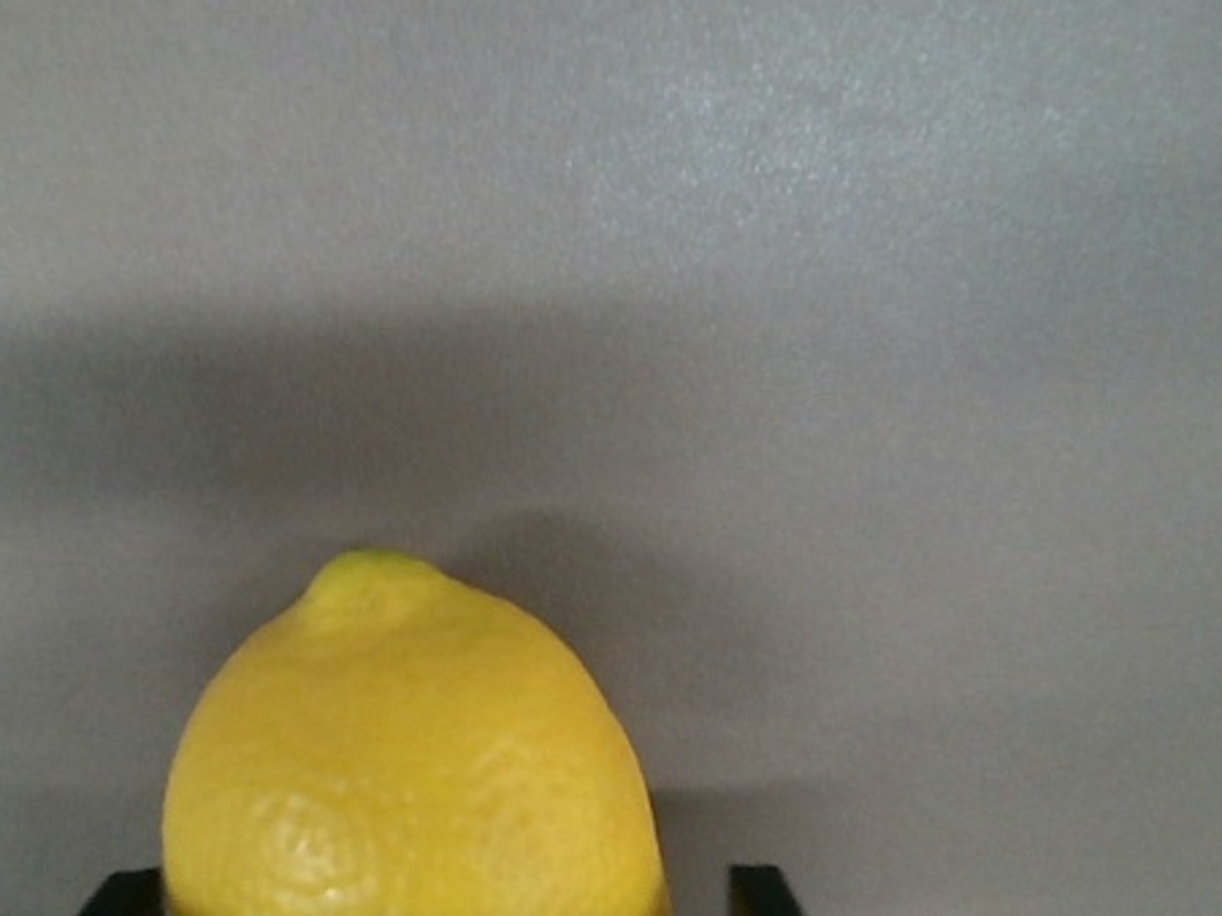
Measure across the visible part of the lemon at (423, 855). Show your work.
Actual size ~ 6.5 cm
Edges: (166, 855), (657, 855)
Apparent size = 657 - 166 = 491 px
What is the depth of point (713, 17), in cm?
14.8
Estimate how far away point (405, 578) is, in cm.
15.2
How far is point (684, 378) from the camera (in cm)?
16.0
